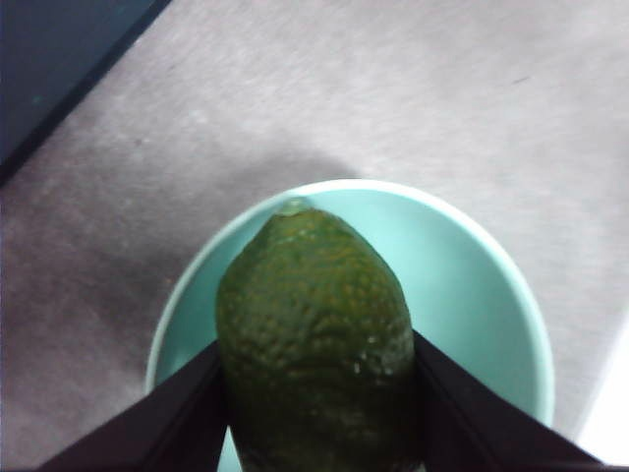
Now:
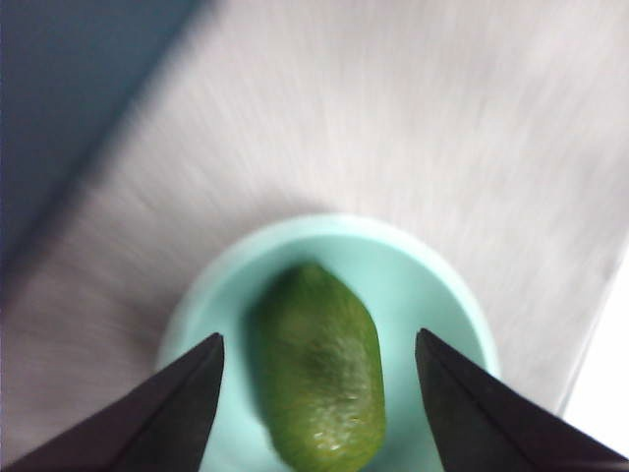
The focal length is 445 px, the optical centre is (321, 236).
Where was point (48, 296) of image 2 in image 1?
[22, 249]
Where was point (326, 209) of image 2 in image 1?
[349, 173]
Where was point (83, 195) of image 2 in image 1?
[67, 133]
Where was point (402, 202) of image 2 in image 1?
[432, 170]
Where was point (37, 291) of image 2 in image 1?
[10, 243]
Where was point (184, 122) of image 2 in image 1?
[190, 56]
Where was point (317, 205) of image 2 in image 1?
[339, 166]
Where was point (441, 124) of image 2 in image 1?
[482, 85]
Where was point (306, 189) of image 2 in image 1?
[326, 147]
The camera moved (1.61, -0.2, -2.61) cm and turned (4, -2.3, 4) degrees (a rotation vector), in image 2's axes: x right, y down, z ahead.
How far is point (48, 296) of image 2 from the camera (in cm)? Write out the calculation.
Match in image 1: (22, 249)
Lens distortion: small
With the camera's turn undone = (22, 249) rotated by (-4, 2.3, -4) degrees = (48, 299)
Shift in y = 299 - 296 = 3 px, too small to triangulate
Estimated depth ≈ 20.2 cm
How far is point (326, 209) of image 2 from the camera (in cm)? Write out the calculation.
Match in image 1: (349, 173)
Lens distortion: small
With the camera's turn undone = (349, 173) rotated by (-4, 2.3, -4) degrees = (363, 202)
Shift in x = 363 - 326 = 37 px
Pixels from centre = 363 - 321 = 42 px
Depth = (focal length × move right - pixels from centre × move ahead) / shift = (445 × 1.61 - 42 × (-2.61)) / 37 = (716.45 - (-109.62)) / 37 = 826.07 / 37 = 22.3 cm
